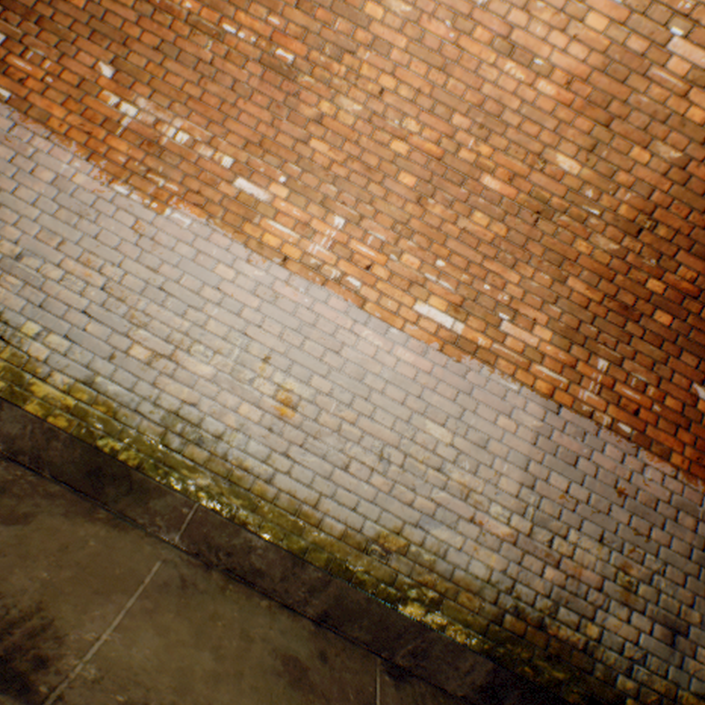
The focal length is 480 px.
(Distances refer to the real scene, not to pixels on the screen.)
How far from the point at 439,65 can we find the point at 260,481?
3.14 meters

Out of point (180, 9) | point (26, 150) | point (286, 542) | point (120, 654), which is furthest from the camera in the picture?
point (180, 9)

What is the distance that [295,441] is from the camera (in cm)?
309

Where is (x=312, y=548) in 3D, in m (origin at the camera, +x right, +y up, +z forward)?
(-0.24, -1.16, 2.96)

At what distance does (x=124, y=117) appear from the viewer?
3376 mm

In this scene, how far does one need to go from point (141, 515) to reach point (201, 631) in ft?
2.50

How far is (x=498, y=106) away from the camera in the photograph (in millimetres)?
3456

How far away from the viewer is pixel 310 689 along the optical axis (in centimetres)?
230

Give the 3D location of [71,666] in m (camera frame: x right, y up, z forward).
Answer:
(-0.97, -1.07, 1.73)

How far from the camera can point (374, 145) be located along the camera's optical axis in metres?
3.55

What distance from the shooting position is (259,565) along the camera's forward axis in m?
2.78

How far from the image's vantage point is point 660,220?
3.58 m

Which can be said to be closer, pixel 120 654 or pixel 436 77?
pixel 120 654

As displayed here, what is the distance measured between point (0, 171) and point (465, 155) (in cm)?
325

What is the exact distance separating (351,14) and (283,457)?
3154mm

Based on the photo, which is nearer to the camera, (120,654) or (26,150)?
(120,654)

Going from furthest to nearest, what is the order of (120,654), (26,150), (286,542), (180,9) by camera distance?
(180,9) → (26,150) → (286,542) → (120,654)

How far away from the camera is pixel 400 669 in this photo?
270 centimetres

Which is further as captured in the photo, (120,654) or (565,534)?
(565,534)

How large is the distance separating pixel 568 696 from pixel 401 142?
3.76 m

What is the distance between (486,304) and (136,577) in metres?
2.72

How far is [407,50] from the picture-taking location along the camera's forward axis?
3.41 meters

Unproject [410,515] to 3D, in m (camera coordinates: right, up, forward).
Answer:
(0.36, -1.01, 3.11)
